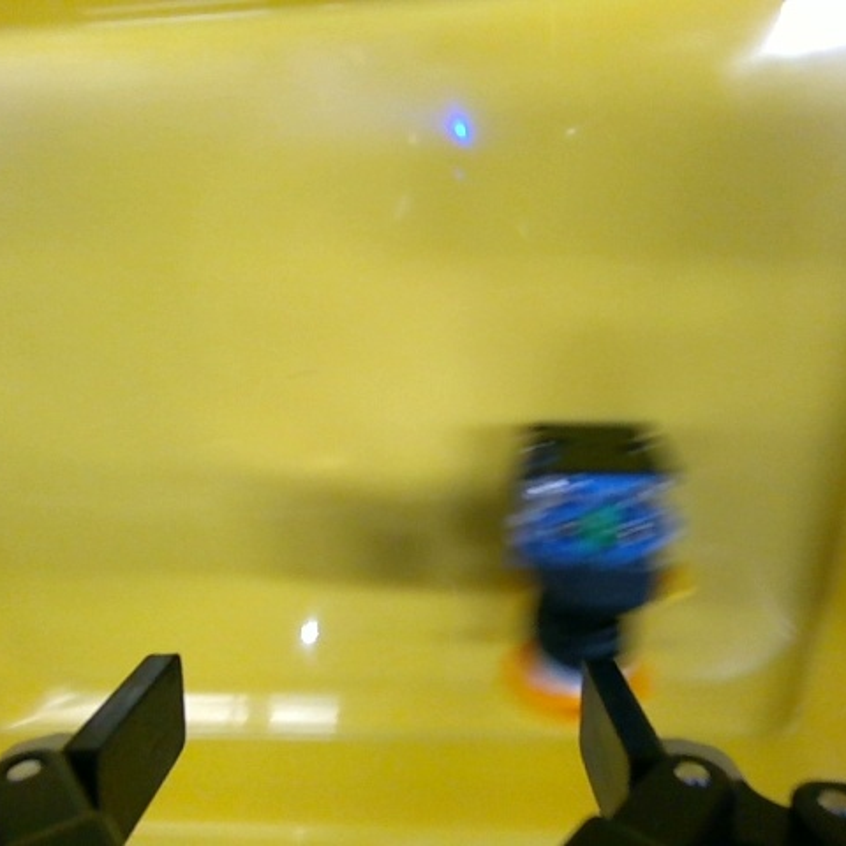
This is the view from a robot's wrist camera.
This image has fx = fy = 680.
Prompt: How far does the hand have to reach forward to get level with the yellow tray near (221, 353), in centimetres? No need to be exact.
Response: about 2 centimetres

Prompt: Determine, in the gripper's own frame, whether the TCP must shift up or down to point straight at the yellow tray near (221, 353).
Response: up

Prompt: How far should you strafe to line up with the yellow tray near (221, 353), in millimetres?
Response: 44 millimetres left

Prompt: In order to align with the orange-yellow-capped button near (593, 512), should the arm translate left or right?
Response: right

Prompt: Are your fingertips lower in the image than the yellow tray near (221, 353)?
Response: yes

